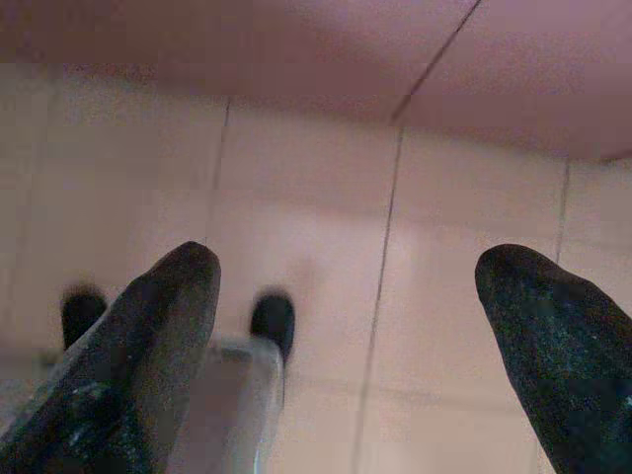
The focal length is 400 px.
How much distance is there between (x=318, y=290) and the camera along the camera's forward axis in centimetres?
65.7

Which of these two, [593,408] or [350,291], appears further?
[350,291]

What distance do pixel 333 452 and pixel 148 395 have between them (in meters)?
0.68

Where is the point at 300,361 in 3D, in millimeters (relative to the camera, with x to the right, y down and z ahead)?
(-23, 215, 652)

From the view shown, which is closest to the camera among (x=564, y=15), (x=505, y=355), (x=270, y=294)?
(x=505, y=355)

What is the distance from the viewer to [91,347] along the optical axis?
0.200 ft

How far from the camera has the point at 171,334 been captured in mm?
71

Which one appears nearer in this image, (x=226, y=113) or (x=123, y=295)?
(x=123, y=295)

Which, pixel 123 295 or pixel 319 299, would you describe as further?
pixel 319 299

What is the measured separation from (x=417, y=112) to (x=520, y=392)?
0.56m

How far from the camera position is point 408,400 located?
0.66m

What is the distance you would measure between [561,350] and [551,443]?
0.72 inches

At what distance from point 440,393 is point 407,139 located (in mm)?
431

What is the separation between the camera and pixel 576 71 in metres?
0.43

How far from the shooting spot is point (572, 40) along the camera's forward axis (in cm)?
38.1

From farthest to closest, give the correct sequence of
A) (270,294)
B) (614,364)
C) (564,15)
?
(270,294) > (564,15) > (614,364)

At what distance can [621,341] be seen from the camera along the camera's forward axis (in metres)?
0.06

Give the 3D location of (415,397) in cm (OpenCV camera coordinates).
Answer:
(16.7, 27.7, 65.7)

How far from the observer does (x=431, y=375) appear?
2.161ft

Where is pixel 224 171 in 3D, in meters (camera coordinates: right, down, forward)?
(-0.150, -0.100, 0.659)

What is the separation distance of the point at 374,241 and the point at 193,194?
31.2cm

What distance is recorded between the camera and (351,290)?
2.164 feet

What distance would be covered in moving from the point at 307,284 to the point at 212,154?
10.55 inches
